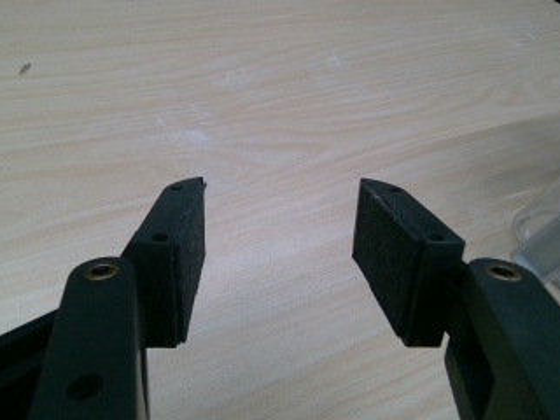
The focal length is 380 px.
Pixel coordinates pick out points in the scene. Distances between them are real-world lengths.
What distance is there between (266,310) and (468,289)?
0.437ft

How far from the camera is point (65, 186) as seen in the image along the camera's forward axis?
8.66 inches

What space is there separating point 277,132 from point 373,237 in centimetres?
19.4

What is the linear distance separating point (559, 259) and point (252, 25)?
0.323 metres

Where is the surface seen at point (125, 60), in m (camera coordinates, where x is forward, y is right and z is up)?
(0.306, -0.129, 0.124)

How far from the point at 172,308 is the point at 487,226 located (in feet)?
0.798

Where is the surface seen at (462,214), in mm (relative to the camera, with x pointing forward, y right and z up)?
(265, 124, -3)

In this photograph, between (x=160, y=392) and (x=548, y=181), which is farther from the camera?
(x=548, y=181)

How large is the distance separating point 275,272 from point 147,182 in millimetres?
97

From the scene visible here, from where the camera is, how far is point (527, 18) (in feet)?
1.676

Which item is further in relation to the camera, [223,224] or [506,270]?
[223,224]

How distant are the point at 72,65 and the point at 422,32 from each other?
363 millimetres

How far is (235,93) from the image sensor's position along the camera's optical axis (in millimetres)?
303

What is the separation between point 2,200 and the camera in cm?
20.6

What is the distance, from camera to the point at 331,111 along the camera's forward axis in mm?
311

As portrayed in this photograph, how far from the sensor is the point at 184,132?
0.266m

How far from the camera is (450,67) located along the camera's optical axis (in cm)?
39.3

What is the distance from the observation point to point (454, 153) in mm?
306

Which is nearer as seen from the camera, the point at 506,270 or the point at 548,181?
the point at 506,270

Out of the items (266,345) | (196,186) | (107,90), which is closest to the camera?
(196,186)

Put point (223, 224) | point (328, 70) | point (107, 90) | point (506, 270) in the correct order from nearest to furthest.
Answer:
point (506, 270), point (223, 224), point (107, 90), point (328, 70)

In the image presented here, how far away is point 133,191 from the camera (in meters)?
0.227

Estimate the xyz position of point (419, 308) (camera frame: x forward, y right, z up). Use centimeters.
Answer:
(8.5, 3.0, -2.2)
